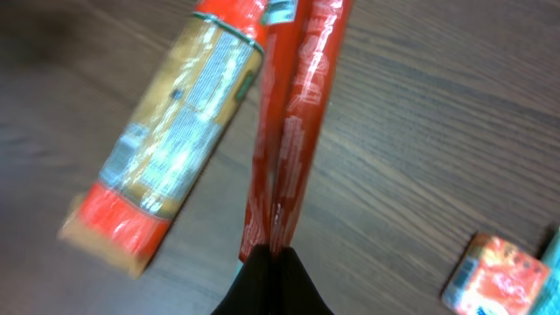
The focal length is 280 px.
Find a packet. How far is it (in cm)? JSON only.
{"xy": [119, 219], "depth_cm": 25.3}
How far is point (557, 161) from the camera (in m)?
0.267
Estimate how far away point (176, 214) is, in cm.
28.2
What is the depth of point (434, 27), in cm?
28.4
